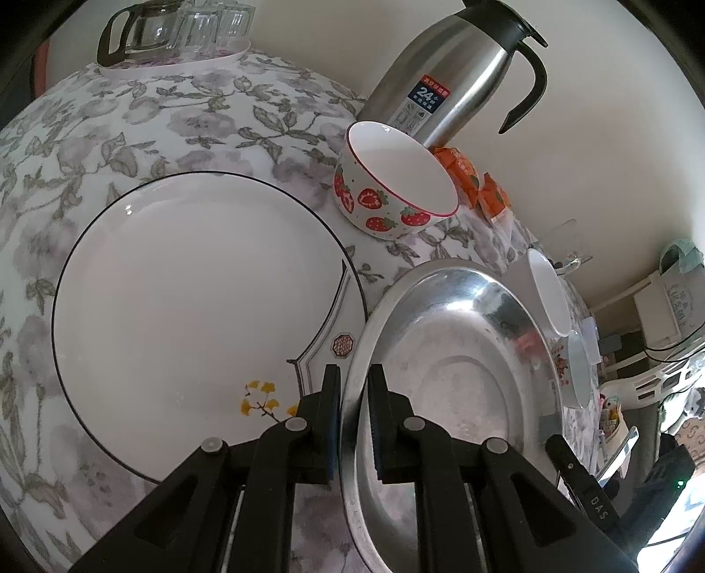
depth from camera for the large white plate at x=198, y=300
Give it in centimeters. No need to be exact.
14 cm
Give the depth of the spot at pixel x=394, y=178 relative to the camera. Give it in centimeters. No need to be exact.
26 cm
The large white plate at x=198, y=300 is how far from the round steel plate at x=449, y=352 in centimeters? No need to be exact.
17 cm
How much is the distance from the spot at pixel x=394, y=178 to the spot at pixel x=445, y=149 in centimeters? No need to be exact.
12 cm
Which has the lower depth value, the round steel plate at x=449, y=352 or the spot at pixel x=222, y=452?
The spot at pixel x=222, y=452
Which one is closer up, the spot at pixel x=416, y=476 or the spot at pixel x=160, y=273?
The spot at pixel x=416, y=476
